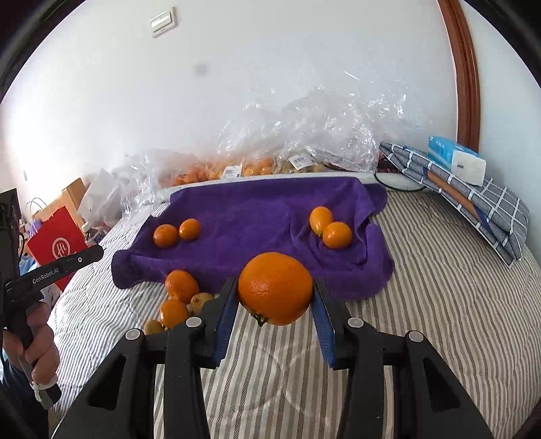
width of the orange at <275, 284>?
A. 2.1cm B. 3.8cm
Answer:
B
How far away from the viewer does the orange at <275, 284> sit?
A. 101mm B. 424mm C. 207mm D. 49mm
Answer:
A
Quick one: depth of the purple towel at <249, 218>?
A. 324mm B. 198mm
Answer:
A
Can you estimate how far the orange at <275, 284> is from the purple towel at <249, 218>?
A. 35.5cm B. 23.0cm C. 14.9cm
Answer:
B
